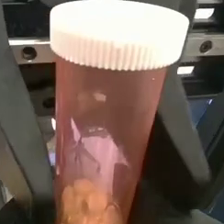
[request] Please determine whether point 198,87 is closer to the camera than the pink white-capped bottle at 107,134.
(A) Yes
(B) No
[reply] B
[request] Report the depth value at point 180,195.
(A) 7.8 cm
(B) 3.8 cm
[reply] A
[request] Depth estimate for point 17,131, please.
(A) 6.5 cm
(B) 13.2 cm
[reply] A
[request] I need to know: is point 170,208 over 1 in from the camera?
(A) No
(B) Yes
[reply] B
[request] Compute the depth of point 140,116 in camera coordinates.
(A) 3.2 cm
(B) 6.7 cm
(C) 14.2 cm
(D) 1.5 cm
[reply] B
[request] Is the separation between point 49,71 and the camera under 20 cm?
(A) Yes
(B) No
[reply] A
